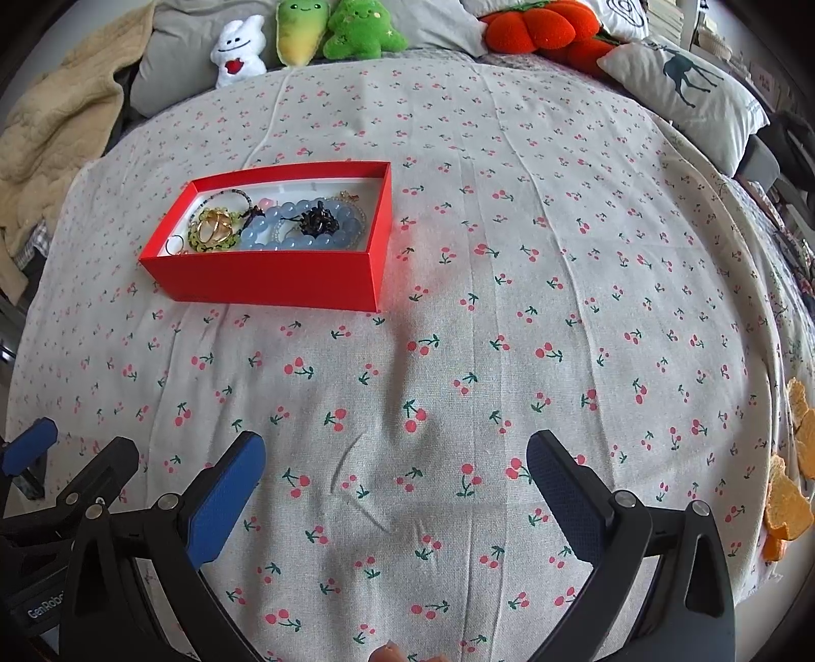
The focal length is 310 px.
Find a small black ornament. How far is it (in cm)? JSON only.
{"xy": [318, 221], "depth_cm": 18.1}
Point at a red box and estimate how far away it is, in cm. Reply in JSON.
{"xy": [284, 279], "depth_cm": 17.9}
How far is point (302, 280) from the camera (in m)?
0.179
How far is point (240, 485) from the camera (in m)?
0.085
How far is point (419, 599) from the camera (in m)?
0.118
